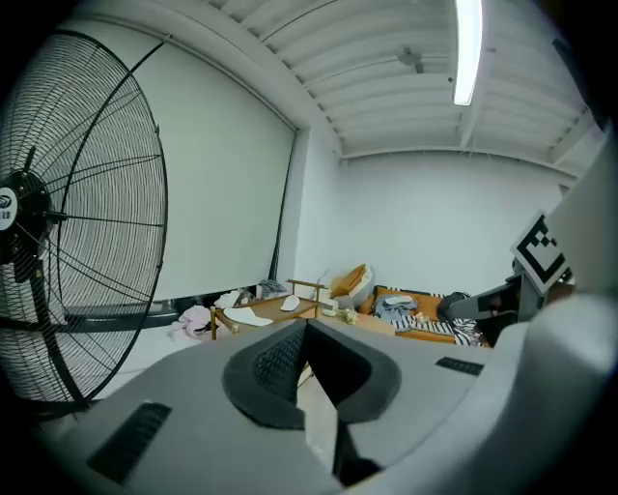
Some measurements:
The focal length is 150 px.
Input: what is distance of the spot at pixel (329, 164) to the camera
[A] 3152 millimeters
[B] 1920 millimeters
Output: B
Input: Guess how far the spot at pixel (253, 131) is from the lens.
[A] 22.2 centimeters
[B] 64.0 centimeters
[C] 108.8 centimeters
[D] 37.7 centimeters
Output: C
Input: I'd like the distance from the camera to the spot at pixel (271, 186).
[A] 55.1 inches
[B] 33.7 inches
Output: A
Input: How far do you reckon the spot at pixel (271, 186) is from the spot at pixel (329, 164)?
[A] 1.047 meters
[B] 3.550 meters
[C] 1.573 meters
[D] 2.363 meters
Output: A
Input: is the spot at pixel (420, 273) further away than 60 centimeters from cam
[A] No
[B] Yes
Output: B
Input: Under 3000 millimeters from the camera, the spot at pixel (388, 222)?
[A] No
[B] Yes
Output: B
